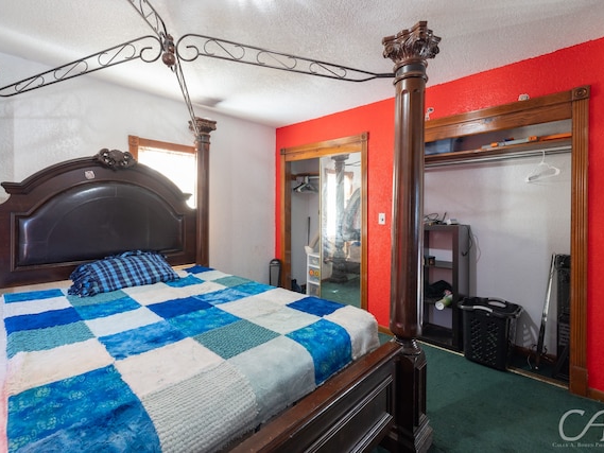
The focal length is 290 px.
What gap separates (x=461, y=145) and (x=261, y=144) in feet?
8.11

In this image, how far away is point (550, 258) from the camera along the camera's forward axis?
8.86 feet

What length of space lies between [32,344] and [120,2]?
187 centimetres

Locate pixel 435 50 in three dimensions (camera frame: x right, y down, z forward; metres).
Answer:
(0.64, -0.84, 1.42)

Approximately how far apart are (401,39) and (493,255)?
247 centimetres

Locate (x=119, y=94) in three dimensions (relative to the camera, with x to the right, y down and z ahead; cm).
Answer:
(-178, -128, 279)

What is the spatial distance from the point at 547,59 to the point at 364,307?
2.69 meters

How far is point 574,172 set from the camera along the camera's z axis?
213 centimetres

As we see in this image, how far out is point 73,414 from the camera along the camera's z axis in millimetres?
802

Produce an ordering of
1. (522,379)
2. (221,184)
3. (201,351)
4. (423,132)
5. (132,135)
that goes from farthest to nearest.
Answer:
(221,184), (132,135), (522,379), (423,132), (201,351)

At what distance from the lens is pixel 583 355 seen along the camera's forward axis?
211cm

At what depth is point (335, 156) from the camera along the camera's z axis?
3813 millimetres

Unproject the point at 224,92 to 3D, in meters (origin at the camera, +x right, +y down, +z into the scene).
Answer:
(-0.80, -1.37, 2.96)

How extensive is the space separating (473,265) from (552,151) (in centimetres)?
125

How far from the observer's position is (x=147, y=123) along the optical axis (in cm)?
299

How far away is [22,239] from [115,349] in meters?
1.66

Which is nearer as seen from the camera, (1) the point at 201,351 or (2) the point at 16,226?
(1) the point at 201,351

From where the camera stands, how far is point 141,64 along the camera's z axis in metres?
2.37

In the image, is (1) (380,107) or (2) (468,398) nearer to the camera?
(2) (468,398)

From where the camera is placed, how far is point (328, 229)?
3955 millimetres

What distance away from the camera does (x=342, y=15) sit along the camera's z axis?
5.94 ft

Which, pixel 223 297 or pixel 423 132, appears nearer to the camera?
pixel 423 132

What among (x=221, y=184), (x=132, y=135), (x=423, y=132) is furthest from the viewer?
(x=221, y=184)
